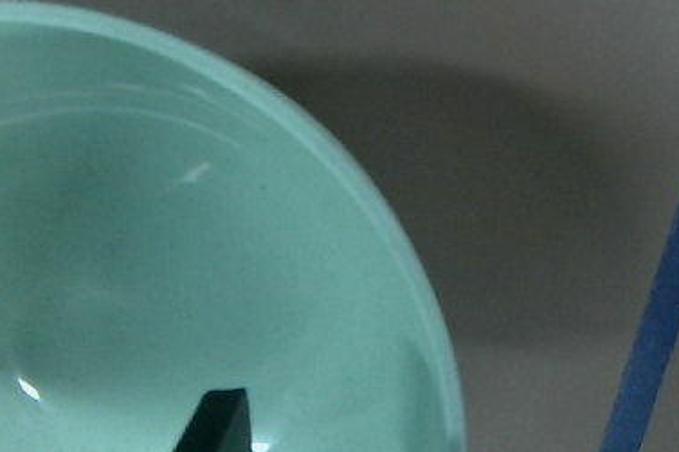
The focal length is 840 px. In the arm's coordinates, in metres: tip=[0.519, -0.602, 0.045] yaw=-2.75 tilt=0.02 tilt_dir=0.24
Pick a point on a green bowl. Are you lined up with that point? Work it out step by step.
Green bowl: at (107, 231)
Where the gripper would land: (490, 319)
Offset right in the image ≈ -0.088 m
Offset up in the image ≈ 0.025 m
Image right, in the arm's axes = (cos(yaw), sin(yaw)) = (cos(-2.75), sin(-2.75)) = (-0.924, -0.382)
Image up, in the arm's axes = (-sin(yaw), cos(yaw)) = (0.382, -0.924)
Move = offset right · image right + offset up · image up = -0.088 · (-0.924, -0.382) + 0.025 · (0.382, -0.924) = (0.091, 0.011) m
Target = tip + move = (0.519, -0.602) + (0.091, 0.011) = (0.610, -0.591) m
Distance to move = √(0.091² + 0.011²) = 0.092 m
Lined up (within 0.02 m)? 0.092 ≥ 0.02, so no
